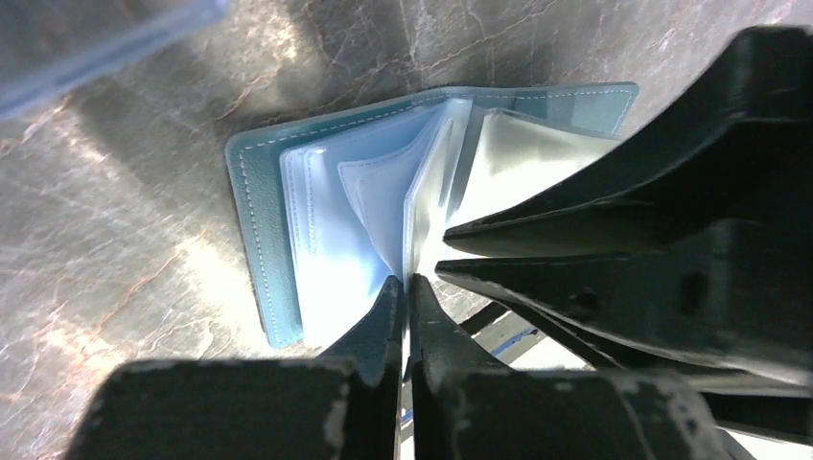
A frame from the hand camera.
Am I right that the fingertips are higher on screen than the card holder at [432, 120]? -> No
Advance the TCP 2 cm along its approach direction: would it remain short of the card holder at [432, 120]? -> Yes
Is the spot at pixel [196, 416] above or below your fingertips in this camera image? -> Below
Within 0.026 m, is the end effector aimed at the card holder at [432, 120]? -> No
